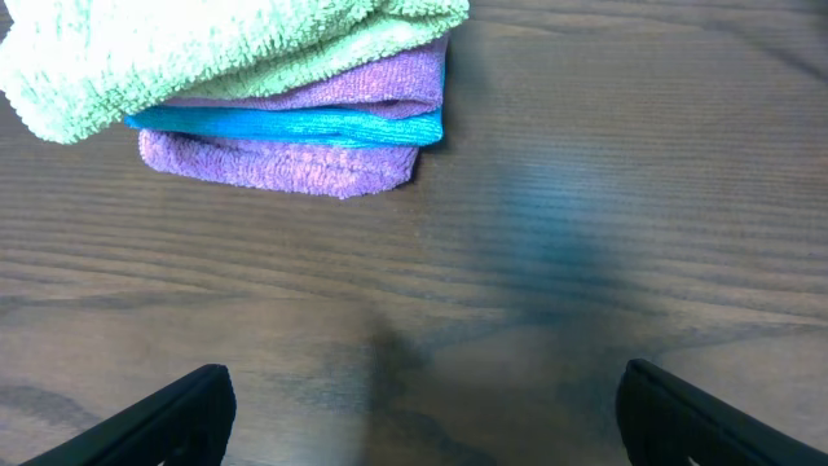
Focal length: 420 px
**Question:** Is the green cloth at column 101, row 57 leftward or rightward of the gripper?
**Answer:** left

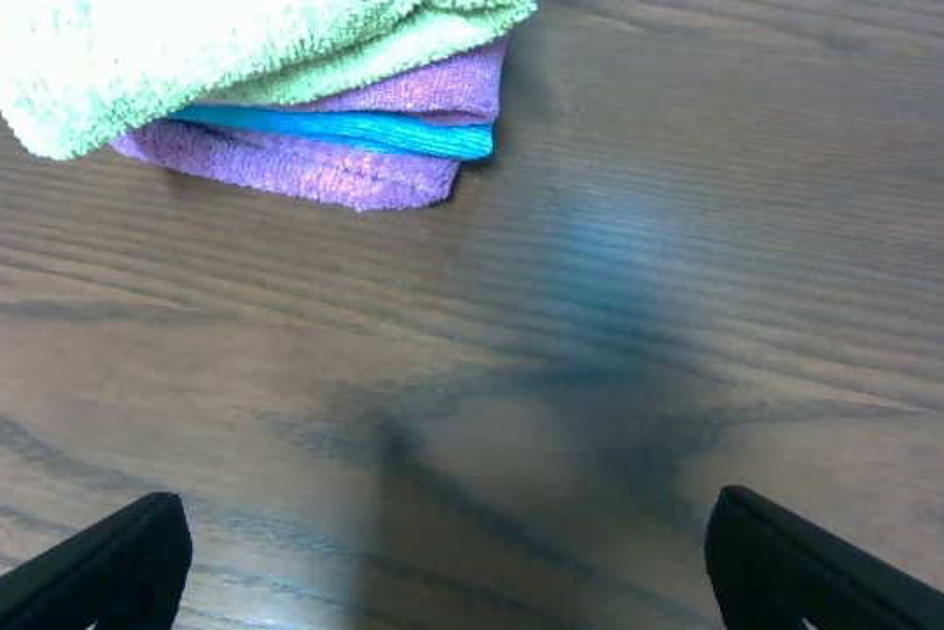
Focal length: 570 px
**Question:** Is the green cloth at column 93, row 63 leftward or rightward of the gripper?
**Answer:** left

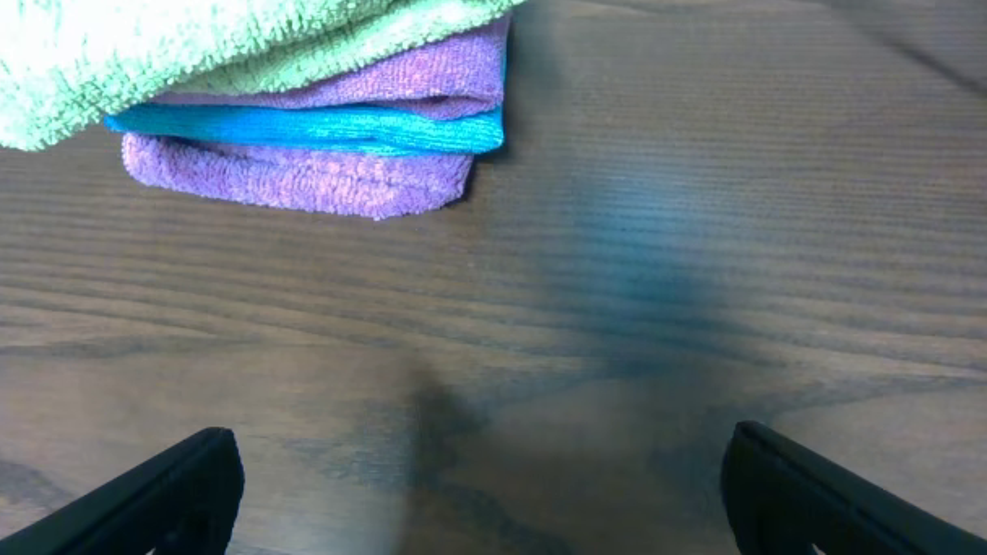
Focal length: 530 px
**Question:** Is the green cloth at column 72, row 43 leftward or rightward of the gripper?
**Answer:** left

